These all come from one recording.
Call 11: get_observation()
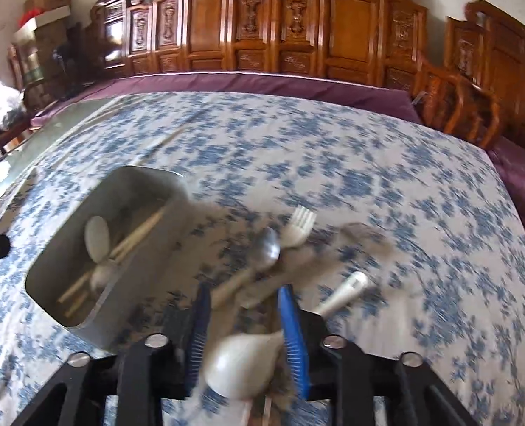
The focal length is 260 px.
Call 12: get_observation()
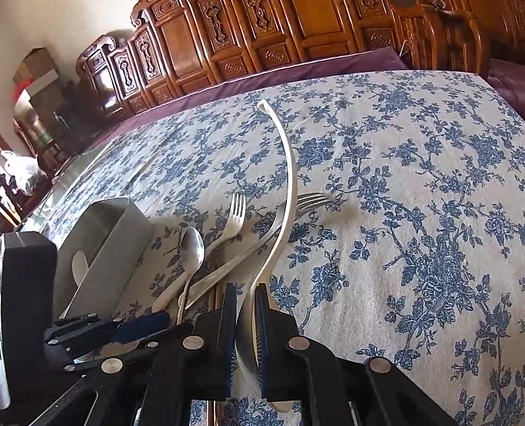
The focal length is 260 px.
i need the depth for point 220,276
226 millimetres
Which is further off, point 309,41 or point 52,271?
Point 309,41
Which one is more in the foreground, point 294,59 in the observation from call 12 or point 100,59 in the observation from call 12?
Point 294,59 in the observation from call 12
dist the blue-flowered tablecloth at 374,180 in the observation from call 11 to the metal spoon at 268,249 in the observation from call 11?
207 millimetres
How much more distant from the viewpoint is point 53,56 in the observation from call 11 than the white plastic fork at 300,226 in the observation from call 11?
792 millimetres
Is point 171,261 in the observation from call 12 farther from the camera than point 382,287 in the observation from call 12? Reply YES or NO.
YES
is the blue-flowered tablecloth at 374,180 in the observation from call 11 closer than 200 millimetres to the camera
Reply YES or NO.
NO
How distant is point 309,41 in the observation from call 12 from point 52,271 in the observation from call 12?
1203 millimetres
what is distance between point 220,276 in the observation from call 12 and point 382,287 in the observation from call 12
138 millimetres
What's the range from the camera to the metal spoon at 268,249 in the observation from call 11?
273 millimetres
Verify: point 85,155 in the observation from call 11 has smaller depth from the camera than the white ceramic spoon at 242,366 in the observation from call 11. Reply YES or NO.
NO
